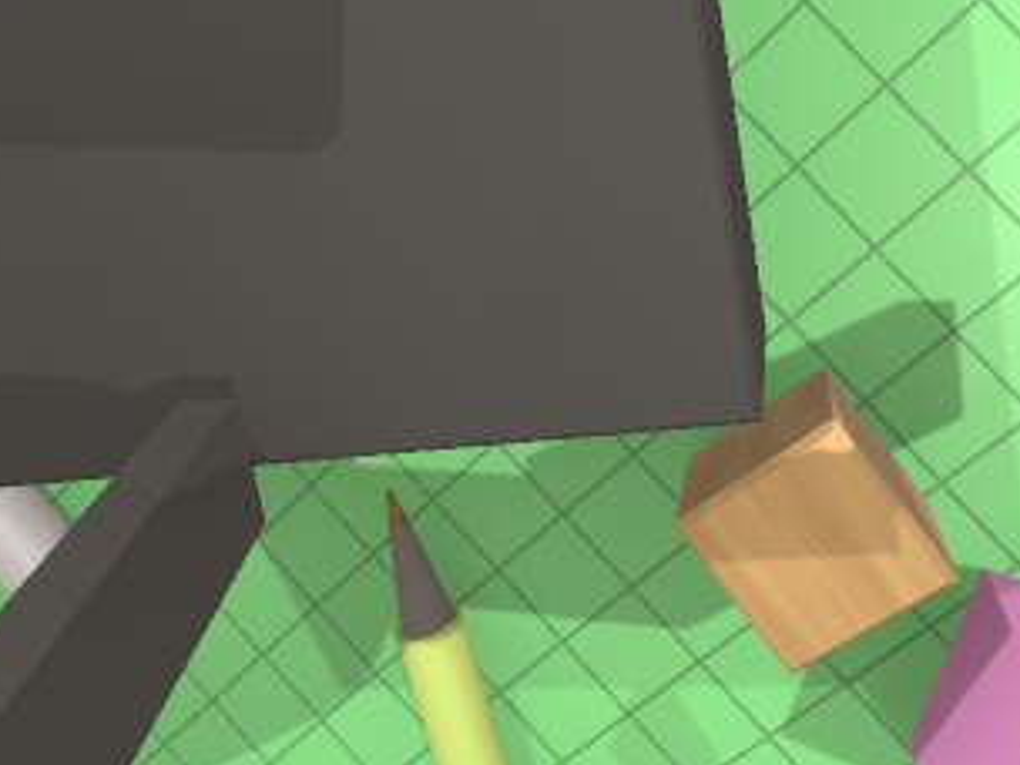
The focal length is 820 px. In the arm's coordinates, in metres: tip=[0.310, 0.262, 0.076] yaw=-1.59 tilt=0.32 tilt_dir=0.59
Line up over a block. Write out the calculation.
Block: at (813, 525)
Where the gripper would land: (703, 362)
Error right in the picture ~ 0.016 m
Error up in the picture ~ -0.014 m
Picture right, in the arm's axes = (cos(yaw), sin(yaw)) = (cos(-1.59), sin(-1.59)) = (-0.019, -1.000)
Picture up, in the arm's axes = (-sin(yaw), cos(yaw)) = (1.000, -0.019)
Move = error right * picture right + error up * picture up = 0.016 * (-0.019, -1.000) + (-0.014) * (1.000, -0.019) = (-0.014, -0.016) m
Goal = tip + move = (0.310, 0.262) + (-0.014, -0.016) = (0.296, 0.246) m
Distance to move = sqrt((-0.014)**2 + (-0.016)**2) = 0.021 m
Lined up already (within 0.02 m)? 0.021 >= 0.02, so no
